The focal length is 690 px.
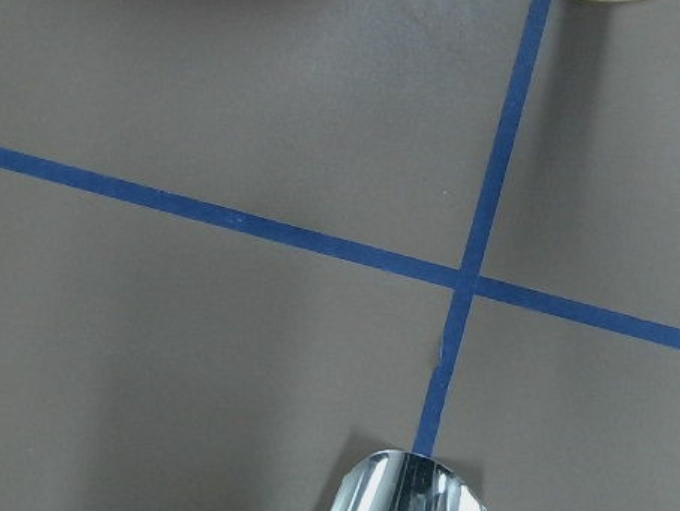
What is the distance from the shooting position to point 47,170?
0.348 meters

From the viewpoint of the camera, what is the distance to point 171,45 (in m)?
0.355

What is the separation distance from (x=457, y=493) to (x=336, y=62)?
0.726 ft

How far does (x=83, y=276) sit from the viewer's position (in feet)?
1.130

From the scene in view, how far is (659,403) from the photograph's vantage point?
34.2 centimetres

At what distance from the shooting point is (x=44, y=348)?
0.341m

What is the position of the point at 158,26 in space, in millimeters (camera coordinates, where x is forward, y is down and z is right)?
(356, -116, -92)

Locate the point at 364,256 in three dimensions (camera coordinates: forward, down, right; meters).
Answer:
(0.347, 0.001, 0.012)

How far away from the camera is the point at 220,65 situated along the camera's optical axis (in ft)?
1.162

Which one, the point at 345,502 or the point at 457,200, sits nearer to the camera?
the point at 345,502

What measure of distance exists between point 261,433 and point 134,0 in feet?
0.745

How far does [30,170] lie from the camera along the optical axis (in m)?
0.348

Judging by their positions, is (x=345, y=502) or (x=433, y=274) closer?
(x=345, y=502)

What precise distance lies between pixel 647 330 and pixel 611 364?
25 mm

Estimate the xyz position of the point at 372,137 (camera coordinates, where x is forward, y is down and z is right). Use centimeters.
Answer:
(35.2, -6.0, 1.6)

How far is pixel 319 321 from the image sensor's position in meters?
0.344

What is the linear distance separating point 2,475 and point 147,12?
0.789 ft

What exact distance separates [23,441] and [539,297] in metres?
0.265

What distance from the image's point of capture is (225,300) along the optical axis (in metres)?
0.344

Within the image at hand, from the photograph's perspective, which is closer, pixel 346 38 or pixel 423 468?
pixel 423 468

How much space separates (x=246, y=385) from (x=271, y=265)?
2.39 inches
